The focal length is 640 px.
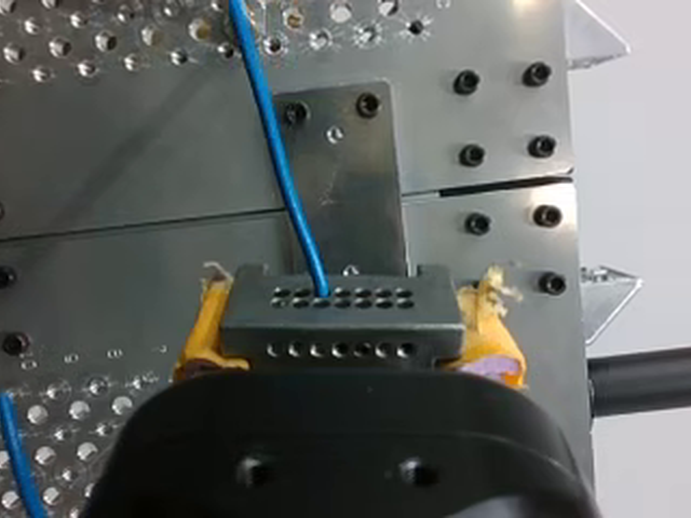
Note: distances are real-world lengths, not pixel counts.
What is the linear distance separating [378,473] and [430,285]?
0.06m

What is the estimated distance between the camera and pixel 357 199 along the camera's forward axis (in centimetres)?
28.1

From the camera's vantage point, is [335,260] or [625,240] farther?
[625,240]

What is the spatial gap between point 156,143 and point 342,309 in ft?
0.65

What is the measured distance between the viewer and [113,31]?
0.910 feet

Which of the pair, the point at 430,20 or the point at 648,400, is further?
the point at 648,400

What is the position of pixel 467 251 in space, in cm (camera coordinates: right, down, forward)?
(5.4, -0.3, 28.8)

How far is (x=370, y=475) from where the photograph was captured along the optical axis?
0.225ft

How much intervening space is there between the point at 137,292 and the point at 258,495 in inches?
9.47

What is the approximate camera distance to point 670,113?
30.8 cm

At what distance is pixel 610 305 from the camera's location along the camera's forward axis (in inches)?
12.03

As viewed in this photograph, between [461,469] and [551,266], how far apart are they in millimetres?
233

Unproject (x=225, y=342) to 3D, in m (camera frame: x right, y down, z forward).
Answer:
(-0.021, 0.015, 0.112)

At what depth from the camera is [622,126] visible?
0.31m

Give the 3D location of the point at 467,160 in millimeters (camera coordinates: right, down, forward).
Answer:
(52, -42, 279)

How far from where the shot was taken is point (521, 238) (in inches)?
11.29

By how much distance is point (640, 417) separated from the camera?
0.33m

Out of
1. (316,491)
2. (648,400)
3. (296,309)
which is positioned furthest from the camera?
(648,400)

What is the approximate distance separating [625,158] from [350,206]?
139 millimetres

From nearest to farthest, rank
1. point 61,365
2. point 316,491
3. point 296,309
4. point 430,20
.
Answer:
point 316,491 → point 296,309 → point 430,20 → point 61,365

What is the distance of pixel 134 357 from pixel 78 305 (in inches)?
1.35

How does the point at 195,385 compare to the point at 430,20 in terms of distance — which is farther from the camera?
the point at 430,20

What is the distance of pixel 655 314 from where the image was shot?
333mm
